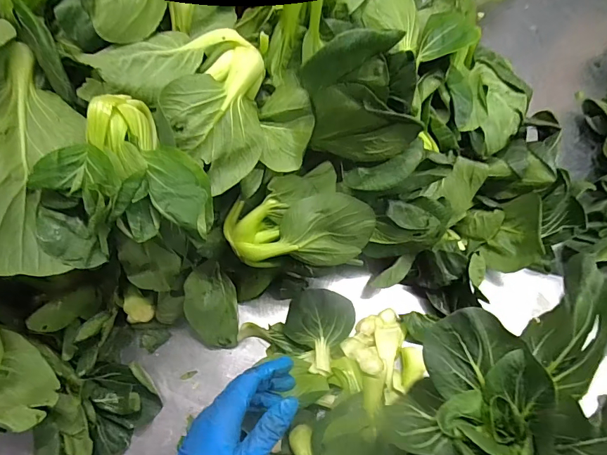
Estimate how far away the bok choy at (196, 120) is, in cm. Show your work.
Endpoints: (78, 56), (301, 163)
Actual span: about 21.0 cm
Span in pixels = sqrt((301 - 78)^2 + (163 - 56)^2) = 247 px
Focal length: about 400 px
Depth = focal length * actual span / span in pixels = 400 * 21.0 / 247 = 34.0 cm
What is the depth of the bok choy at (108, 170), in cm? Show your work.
Endpoints: (27, 181), (209, 181)
Actual span: about 13.9 cm
Span in pixels = 209 - 27 = 182 px
Depth = focal length * actual span / span in pixels = 400 * 13.9 / 182 = 30.5 cm
